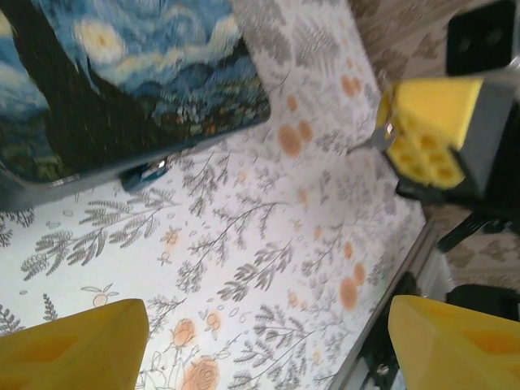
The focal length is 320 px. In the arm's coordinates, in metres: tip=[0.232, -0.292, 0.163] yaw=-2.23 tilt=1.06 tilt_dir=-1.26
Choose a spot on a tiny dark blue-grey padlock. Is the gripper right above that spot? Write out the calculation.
Tiny dark blue-grey padlock: pixel (146, 174)
Where the gripper would land: (96, 310)
Error right in the picture ≈ 0.007 m
Error up in the picture ≈ 0.083 m
Picture right, in the arm's axes = (cos(yaw), sin(yaw)) = (cos(-2.23), sin(-2.23)) = (-0.612, -0.790)
Picture up, in the arm's axes = (-sin(yaw), cos(yaw)) = (0.790, -0.612)
Move = error right × picture right + error up × picture up = 0.007 × (-0.612, -0.790) + 0.083 × (0.790, -0.612) = (0.061, -0.056) m
New position = tip + move = (0.232, -0.292) + (0.061, -0.056) = (0.293, -0.348) m
Distance to move = √(0.061² + (-0.056)²) = 0.083 m
Lined up (within 0.02 m)? 0.083 ≥ 0.02, so no
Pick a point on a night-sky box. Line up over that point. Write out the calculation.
Night-sky box: pixel (122, 73)
Where the gripper would land: (96, 310)
Error right in the picture ≈ -0.031 m (measured parallel to the ground, though from here the point appears right of the landing spot)
Error up in the picture ≈ 0.112 m
Picture right, in the arm's axes = (cos(yaw), sin(yaw)) = (cos(-2.23), sin(-2.23)) = (-0.612, -0.790)
Picture up, in the arm's axes = (-sin(yaw), cos(yaw)) = (0.790, -0.612)
Move = error right × picture right + error up × picture up = -0.031 × (-0.612, -0.790) + 0.112 × (0.790, -0.612) = (0.107, -0.044) m
New position = tip + move = (0.232, -0.292) + (0.107, -0.044) = (0.339, -0.336) m
Distance to move = √(0.107² + (-0.044)²) = 0.116 m
Lined up before moving (within 0.02 m)? 0.116 ≥ 0.02, so no
